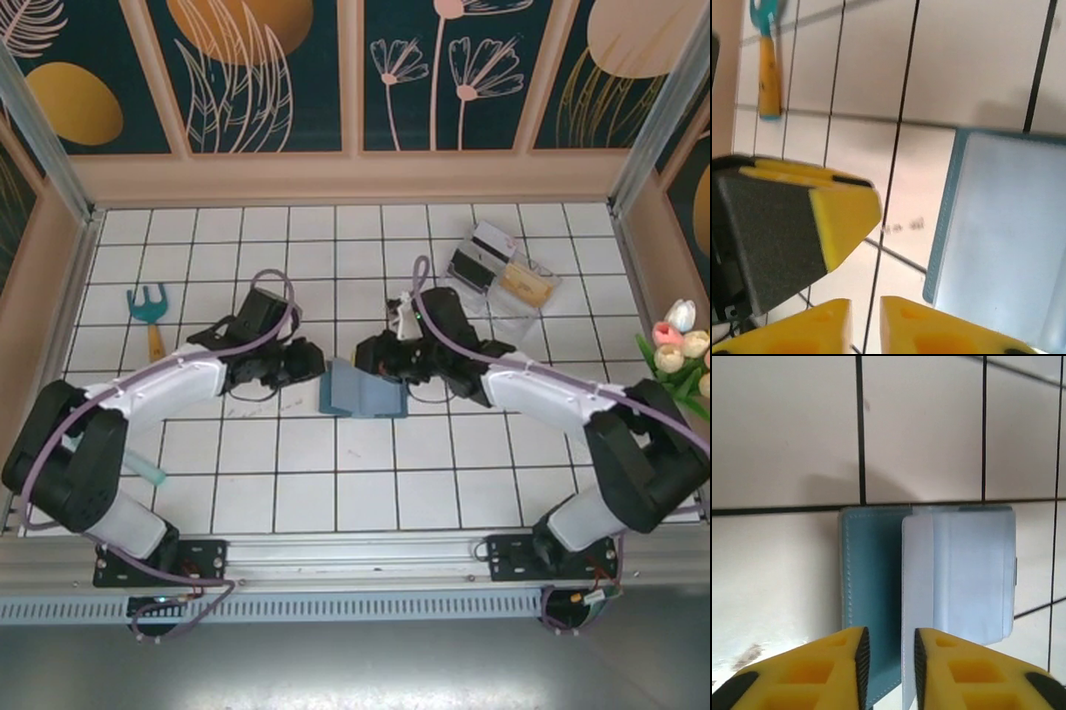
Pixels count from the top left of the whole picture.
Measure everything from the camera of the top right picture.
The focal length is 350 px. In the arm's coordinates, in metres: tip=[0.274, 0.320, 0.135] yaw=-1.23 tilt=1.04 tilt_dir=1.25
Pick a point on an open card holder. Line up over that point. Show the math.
Open card holder: at (1043, 237)
Where the gripper would land: (1057, 273)
Gap right in the image: about -0.005 m
Gap up in the image: about 0.016 m
Image right, in the arm's axes = (cos(yaw), sin(yaw)) = (cos(-1.23), sin(-1.23)) = (0.334, -0.942)
Image up, in the arm's axes = (-sin(yaw), cos(yaw)) = (0.942, 0.334)
Move = gap right * image right + gap up * image up = -0.005 * (0.334, -0.942) + 0.016 * (0.942, 0.334) = (0.013, 0.010) m
New position = tip + move = (0.274, 0.320) + (0.013, 0.010) = (0.287, 0.330) m
Distance to move = sqrt(0.013^2 + 0.010^2) = 0.016 m
Already lined up (within 0.02 m)? 0.016 < 0.02, so yes
